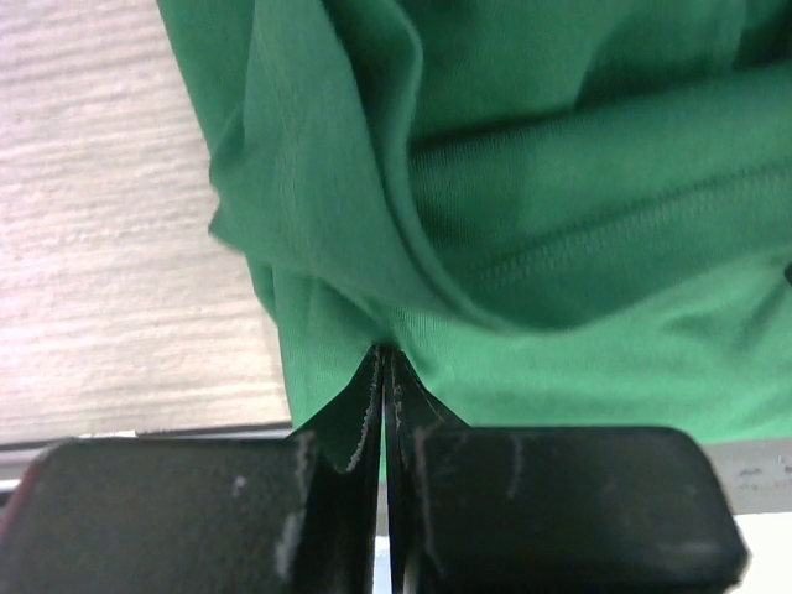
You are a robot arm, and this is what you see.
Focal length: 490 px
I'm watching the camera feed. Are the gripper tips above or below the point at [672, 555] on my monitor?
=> In the image, the gripper tips are above the point at [672, 555].
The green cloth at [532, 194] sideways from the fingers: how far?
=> For the green cloth at [532, 194]: 32 mm to the right.
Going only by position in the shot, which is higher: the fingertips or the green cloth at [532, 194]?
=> The green cloth at [532, 194] is higher in the shot.
